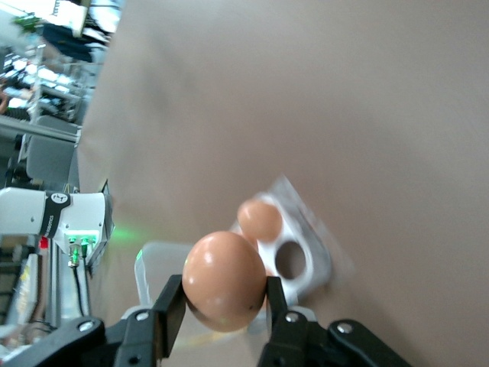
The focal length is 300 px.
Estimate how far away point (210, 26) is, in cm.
53.3
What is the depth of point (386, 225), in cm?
24.3
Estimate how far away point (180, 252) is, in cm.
31.7
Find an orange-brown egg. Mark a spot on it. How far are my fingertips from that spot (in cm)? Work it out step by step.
Where the fingertips would meet: at (226, 292), depth: about 16.4 cm
Orange-brown egg: at (225, 278), depth: about 13.8 cm
Forward = object depth - fingertip depth = 13.8 - 16.4 = -2.6 cm
Right of the fingertips: about 0.1 cm
Down from the fingertips: about -1.6 cm
Distance = sqrt(forward^2 + right^2 + down^2) = sqrt((-2.6)^2 + 0.1^2 + (-1.6)^2) = 3.1 cm
